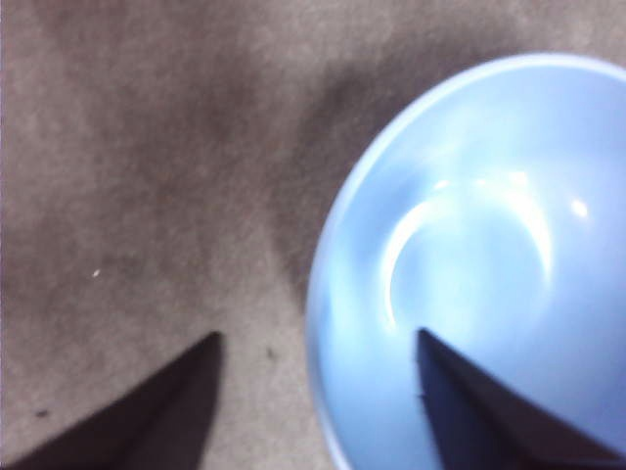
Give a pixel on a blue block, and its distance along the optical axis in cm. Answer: I can't answer that: there isn't a blue block in the photo.
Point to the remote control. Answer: I can't answer that: there isn't a remote control in the photo.
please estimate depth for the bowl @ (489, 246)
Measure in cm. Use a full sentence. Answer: The scene depth at the bowl @ (489, 246) is 16.1 centimeters.
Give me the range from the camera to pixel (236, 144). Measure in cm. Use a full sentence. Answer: The z-distance from the camera to pixel (236, 144) is 15.3 centimeters.
